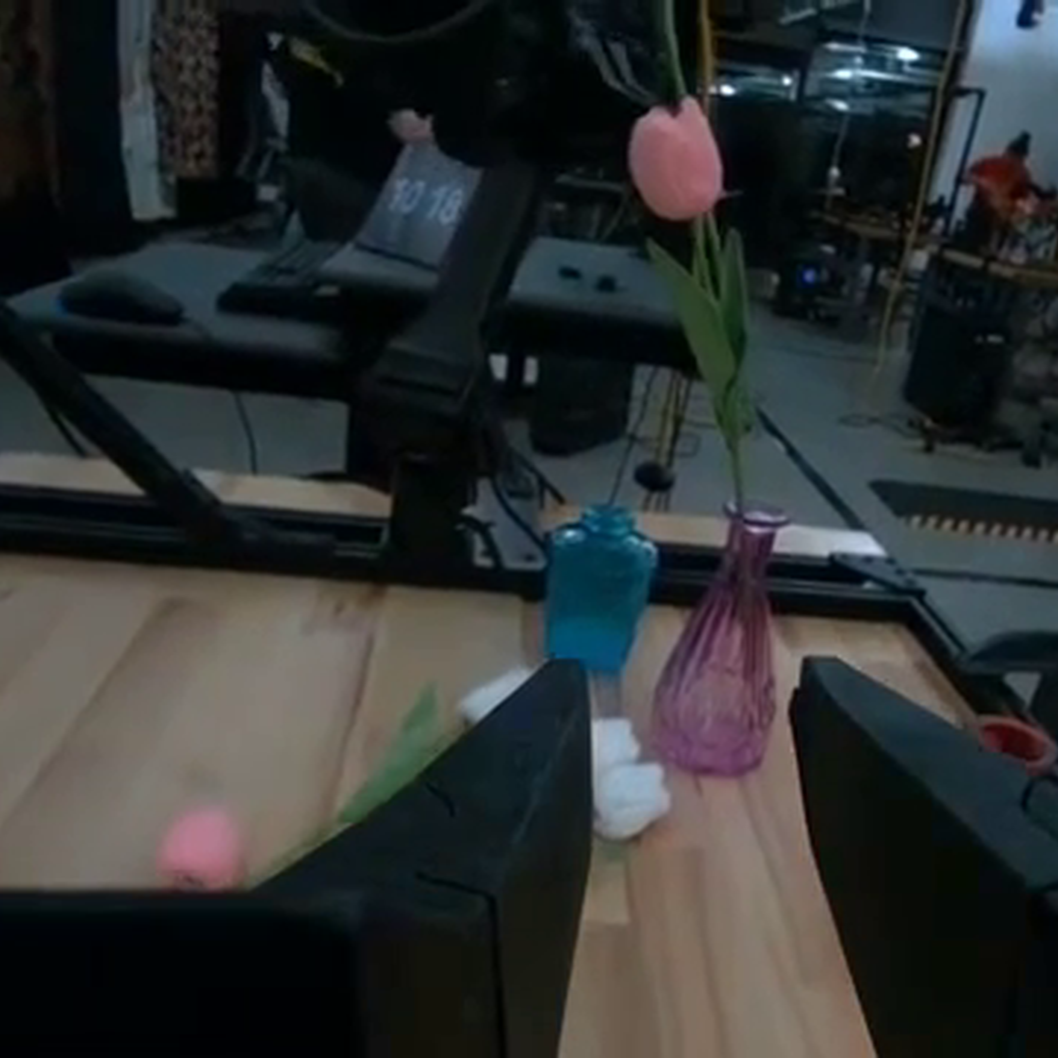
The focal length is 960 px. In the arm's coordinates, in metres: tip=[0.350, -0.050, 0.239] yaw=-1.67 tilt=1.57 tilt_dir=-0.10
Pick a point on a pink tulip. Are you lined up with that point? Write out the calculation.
Pink tulip: pixel (677, 160)
Where the gripper would land if lowered vertically: below the image
Offset right in the image ≈ 0.008 m
Offset up in the image ≈ 0.334 m
Image right, in the arm's axes = (cos(yaw), sin(yaw)) = (cos(-1.67), sin(-1.67)) = (-0.099, -0.995)
Image up, in the arm's axes = (-sin(yaw), cos(yaw)) = (0.995, -0.099)
Move = offset right * image right + offset up * image up = 0.008 * (-0.099, -0.995) + 0.334 * (0.995, -0.099) = (0.332, -0.041) m
New position = tip + move = (0.350, -0.050) + (0.332, -0.041) = (0.682, -0.091) m
Length of the move = sqrt(0.332^2 + (-0.041)^2) = 0.335 m
Lined up (within 0.02 m)? 0.335 >= 0.02, so no
